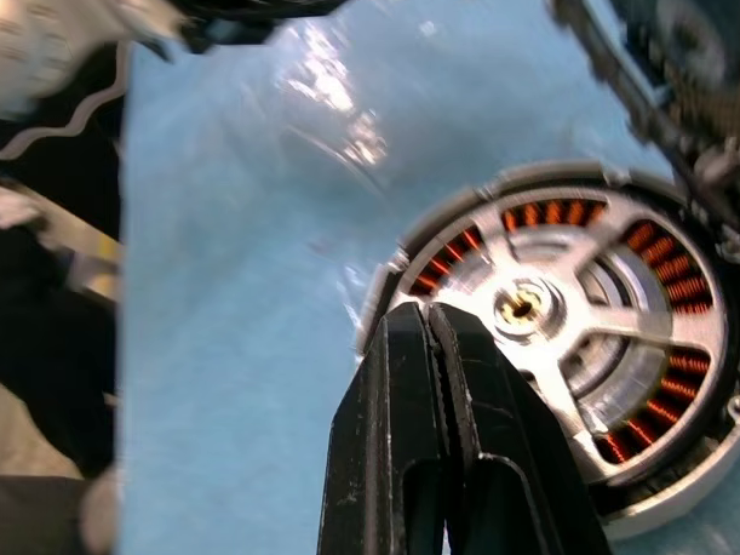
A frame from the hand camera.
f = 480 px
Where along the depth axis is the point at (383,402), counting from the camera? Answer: 0.065 meters
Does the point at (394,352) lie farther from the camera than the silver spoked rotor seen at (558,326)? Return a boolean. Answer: false
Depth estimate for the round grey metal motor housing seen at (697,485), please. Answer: 0.086 meters
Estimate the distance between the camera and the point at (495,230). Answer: 0.128 meters
